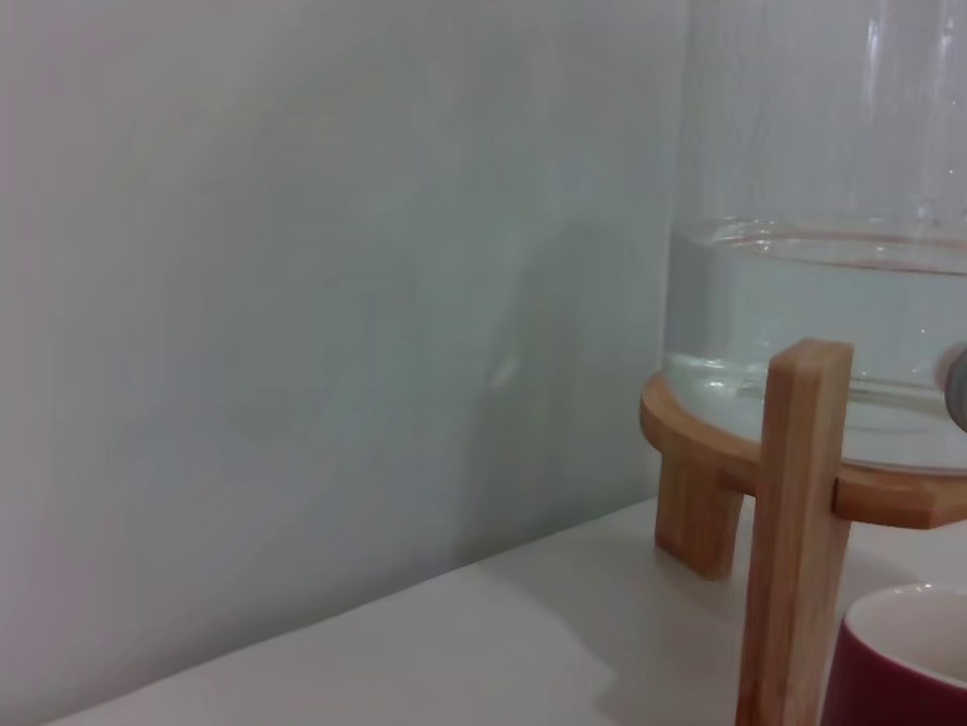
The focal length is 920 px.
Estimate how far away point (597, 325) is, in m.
0.454
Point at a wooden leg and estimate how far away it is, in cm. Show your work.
Position in the image: (697, 522)
Edge pixels: (657, 509), (736, 522)
Size in the image = sqrt((736 - 657)**2 + (522 - 509)**2) = 80 px
Physical size ~ 3.8 cm
Distance = focal length * physical size / size in the image = 920 * 3.8 / 80 = 43.7 cm
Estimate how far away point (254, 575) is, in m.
0.365
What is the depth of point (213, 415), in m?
0.337
